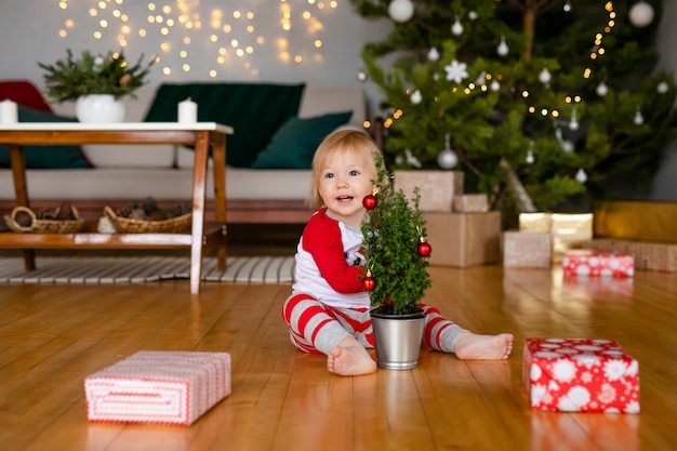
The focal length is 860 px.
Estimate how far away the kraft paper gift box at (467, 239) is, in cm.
367.4
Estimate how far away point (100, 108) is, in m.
2.96
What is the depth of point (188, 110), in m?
2.86
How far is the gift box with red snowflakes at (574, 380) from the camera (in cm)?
138.1
